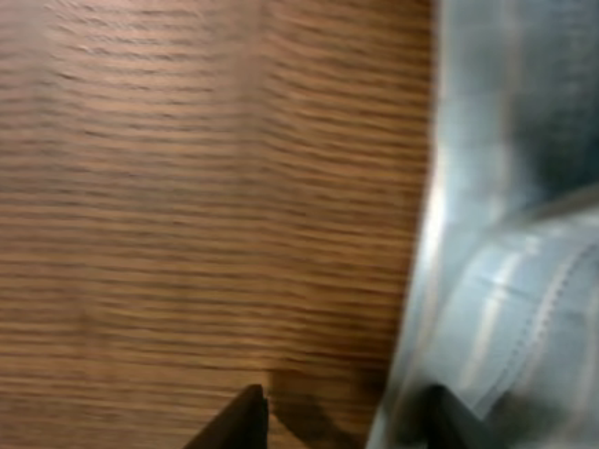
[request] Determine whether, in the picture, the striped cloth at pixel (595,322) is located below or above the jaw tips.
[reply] above
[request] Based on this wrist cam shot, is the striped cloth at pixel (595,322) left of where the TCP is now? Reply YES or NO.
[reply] NO
